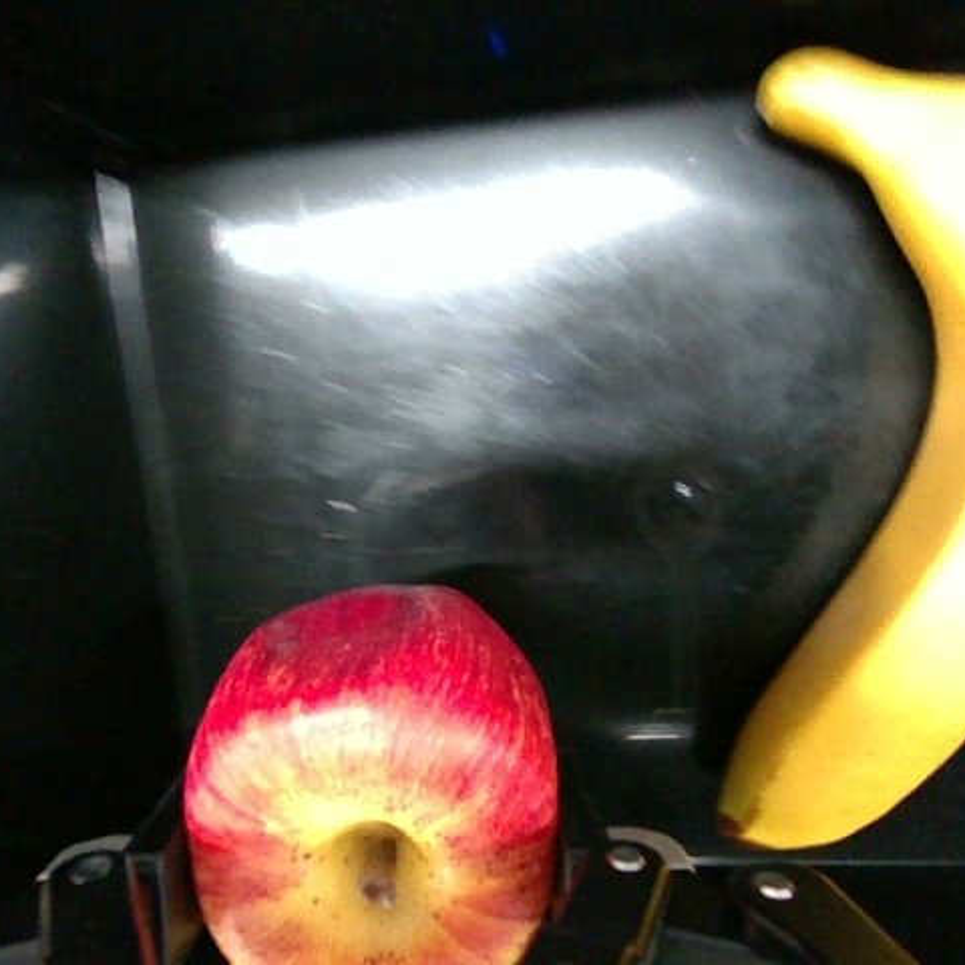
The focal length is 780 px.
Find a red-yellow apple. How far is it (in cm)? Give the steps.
Pixel: (372, 789)
Edge pixels: (187, 776), (555, 776)
Size in pixels = 555 - 187 = 368 px
Real size ≈ 6.0 cm
Depth = focal length * real size / size in pixels = 780 * 6.0 / 368 = 12.7 cm
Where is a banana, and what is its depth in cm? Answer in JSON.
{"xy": [953, 604], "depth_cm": 17.0}
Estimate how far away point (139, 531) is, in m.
0.219
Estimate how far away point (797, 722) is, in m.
0.187
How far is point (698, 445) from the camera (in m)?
0.207
